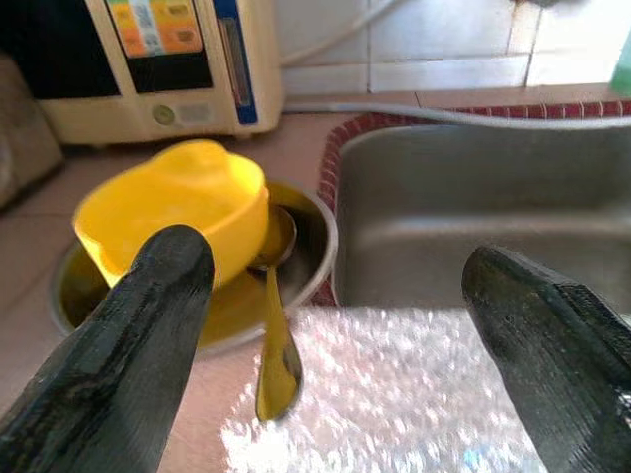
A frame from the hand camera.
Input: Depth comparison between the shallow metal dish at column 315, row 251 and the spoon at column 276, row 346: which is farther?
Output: The shallow metal dish.
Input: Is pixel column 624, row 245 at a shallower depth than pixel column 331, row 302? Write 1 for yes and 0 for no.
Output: 0
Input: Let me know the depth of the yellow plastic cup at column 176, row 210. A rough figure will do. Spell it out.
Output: Two hundred seventy-six millimetres.
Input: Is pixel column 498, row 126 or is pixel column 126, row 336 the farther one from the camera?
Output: Pixel column 498, row 126.
